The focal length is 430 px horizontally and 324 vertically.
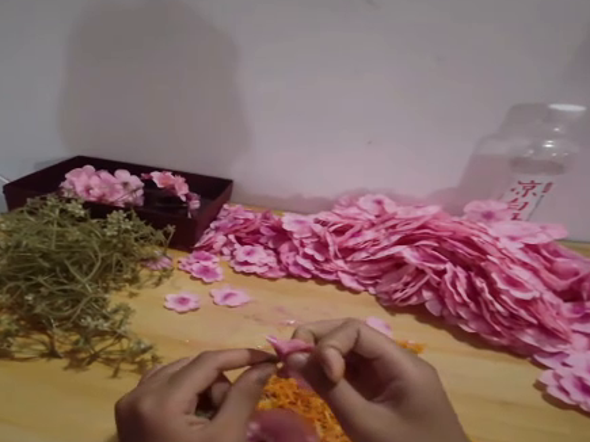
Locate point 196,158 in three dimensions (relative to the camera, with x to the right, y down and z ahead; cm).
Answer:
(-14.7, -12.1, 63.1)

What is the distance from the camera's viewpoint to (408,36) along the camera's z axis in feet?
1.685

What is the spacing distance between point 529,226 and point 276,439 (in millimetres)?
407

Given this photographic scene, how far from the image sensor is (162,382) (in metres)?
0.192

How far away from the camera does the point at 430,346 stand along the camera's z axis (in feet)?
1.341

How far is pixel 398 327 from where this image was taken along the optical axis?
431 millimetres

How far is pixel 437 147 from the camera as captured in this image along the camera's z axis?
0.586 metres

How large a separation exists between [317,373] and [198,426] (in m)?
0.067

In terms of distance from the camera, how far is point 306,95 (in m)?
0.562

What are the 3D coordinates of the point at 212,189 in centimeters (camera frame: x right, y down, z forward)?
(-12.1, -6.1, 61.8)

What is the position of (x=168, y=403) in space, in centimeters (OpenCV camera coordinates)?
(-5.9, 11.3, 18.4)

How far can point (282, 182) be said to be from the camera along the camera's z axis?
0.640 meters

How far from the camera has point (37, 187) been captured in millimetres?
519

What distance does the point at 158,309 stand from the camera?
399mm
